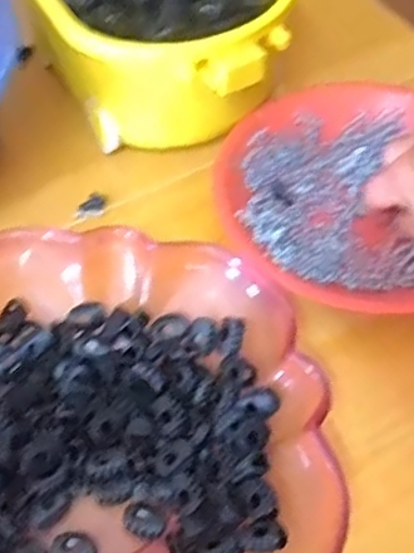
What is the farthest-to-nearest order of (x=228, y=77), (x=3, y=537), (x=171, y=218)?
1. (x=171, y=218)
2. (x=228, y=77)
3. (x=3, y=537)

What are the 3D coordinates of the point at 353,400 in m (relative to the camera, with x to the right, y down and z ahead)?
(0.084, 0.072, 0.421)

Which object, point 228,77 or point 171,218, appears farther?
point 171,218

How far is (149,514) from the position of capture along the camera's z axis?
36.3 centimetres

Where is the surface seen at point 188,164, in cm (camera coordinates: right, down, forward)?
(-1.3, -7.8, 51.2)

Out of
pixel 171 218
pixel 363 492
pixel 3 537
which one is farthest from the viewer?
pixel 171 218

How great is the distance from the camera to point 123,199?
500mm

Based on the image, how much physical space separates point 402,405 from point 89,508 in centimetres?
18.6

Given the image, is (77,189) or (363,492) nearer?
(363,492)

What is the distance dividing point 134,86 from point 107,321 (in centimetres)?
15.3

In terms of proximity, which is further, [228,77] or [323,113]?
[323,113]

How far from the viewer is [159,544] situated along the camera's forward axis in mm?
359

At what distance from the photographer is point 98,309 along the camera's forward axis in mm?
419

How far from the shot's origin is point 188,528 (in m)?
0.358

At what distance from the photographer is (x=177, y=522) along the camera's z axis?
1.188 feet

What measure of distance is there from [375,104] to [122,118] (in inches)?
7.16

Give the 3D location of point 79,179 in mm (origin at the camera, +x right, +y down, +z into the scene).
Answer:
(-92, -70, 527)

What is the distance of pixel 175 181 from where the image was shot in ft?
1.659

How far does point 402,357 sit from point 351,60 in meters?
0.300

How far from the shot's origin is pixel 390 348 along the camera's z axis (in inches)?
16.94

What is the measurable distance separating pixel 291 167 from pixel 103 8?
165mm

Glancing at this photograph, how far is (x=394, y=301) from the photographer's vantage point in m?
0.443

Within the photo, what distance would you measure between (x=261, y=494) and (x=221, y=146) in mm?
254
